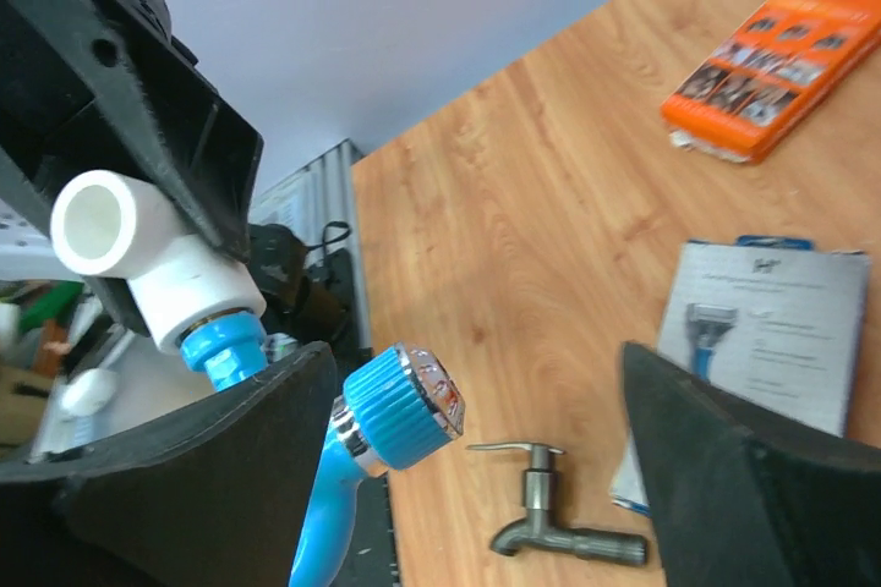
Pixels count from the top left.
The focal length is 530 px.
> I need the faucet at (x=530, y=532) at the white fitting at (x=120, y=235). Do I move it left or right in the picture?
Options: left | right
left
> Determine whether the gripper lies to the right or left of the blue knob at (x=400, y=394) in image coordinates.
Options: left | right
right
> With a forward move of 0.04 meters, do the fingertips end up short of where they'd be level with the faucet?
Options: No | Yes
No
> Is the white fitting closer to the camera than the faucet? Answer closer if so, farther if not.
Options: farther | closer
closer
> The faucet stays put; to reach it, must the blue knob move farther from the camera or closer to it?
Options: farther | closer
farther
